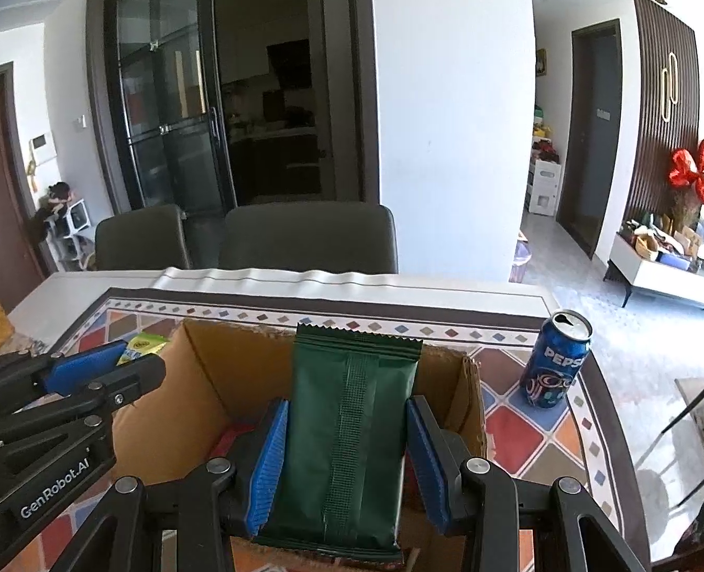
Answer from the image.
larger camera distance the point at (x=312, y=415) or the point at (x=596, y=194): the point at (x=596, y=194)
the point at (x=514, y=213) z-depth: 4 ft
closer: the point at (x=345, y=435) or the point at (x=234, y=113): the point at (x=345, y=435)
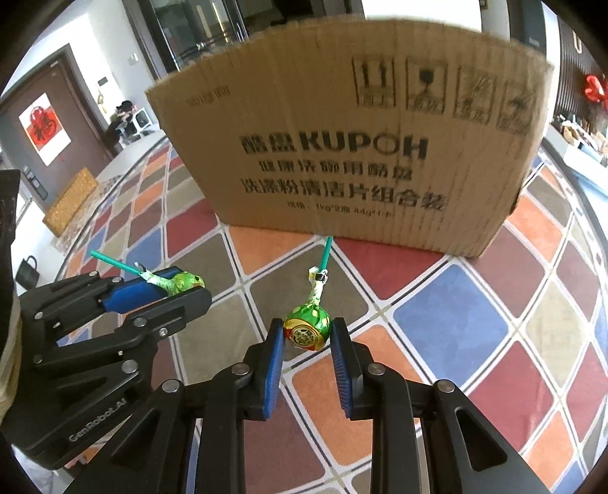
larger camera distance the point at (x=268, y=179) or the point at (x=342, y=376): the point at (x=268, y=179)
closer: the point at (x=351, y=140) or the point at (x=290, y=250): the point at (x=351, y=140)
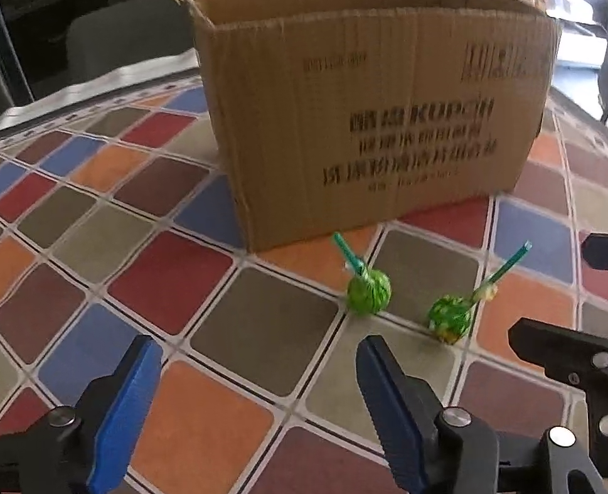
larger camera distance the point at (x=130, y=312) or the point at (x=376, y=32): the point at (x=130, y=312)
closer: the point at (x=130, y=419) or the point at (x=135, y=270): the point at (x=130, y=419)
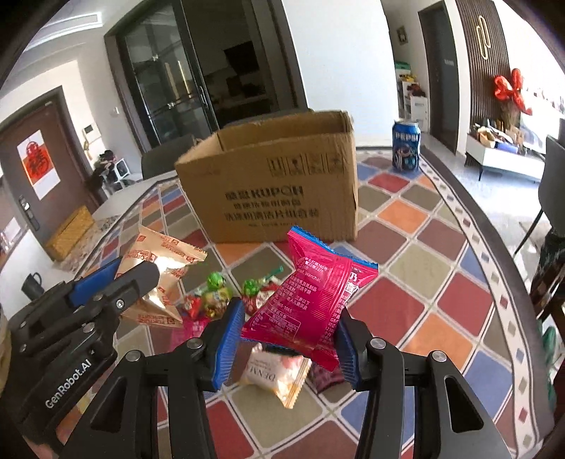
larger camera distance the point at (x=401, y=333) or the point at (x=379, y=141): the point at (x=379, y=141)
closer: the point at (x=139, y=177) or the point at (x=262, y=262): the point at (x=262, y=262)
